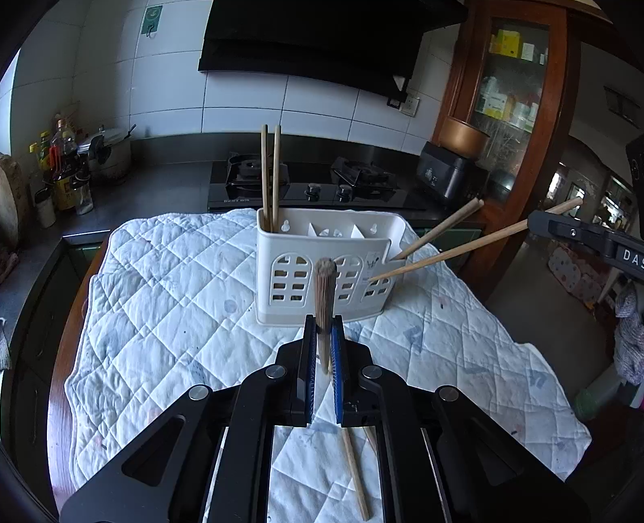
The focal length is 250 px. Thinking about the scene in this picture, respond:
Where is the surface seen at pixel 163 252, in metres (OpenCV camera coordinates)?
(-0.291, -0.015, 0.392)

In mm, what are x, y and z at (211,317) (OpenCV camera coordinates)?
(-152, 78, 313)

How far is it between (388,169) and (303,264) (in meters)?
1.122

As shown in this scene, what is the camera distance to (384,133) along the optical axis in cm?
111.2

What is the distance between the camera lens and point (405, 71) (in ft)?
2.749

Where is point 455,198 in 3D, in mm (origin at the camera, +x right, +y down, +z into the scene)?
(549, -259, 901)

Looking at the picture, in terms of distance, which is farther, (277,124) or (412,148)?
(412,148)

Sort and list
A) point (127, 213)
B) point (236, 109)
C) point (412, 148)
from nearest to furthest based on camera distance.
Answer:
point (127, 213), point (236, 109), point (412, 148)

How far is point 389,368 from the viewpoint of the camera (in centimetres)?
30.2

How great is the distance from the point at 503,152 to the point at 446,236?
57.2cm

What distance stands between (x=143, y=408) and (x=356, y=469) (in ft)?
0.787

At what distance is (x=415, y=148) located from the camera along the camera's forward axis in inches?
47.99

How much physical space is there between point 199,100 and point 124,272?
787 millimetres

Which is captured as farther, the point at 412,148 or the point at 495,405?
the point at 412,148

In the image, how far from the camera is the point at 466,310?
42.5cm

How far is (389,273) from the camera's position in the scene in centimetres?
31.7

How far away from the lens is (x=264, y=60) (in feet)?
2.235

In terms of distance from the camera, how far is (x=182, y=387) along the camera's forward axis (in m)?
0.225

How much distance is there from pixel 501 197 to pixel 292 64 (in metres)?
1.082

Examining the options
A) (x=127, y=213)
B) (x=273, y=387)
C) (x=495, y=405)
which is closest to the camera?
(x=273, y=387)

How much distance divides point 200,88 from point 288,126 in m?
0.420

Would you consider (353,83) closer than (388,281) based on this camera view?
No

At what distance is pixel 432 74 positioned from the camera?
942 mm
